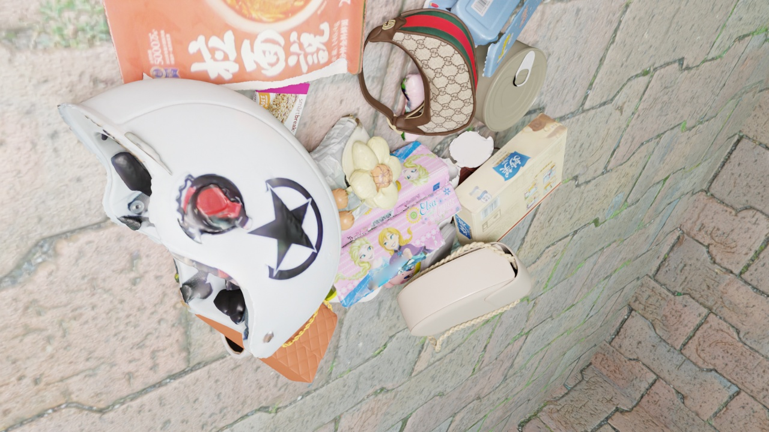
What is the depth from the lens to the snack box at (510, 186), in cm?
88.3
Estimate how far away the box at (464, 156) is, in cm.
87.3
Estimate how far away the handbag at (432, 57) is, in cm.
65.9
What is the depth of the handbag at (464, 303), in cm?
88.8
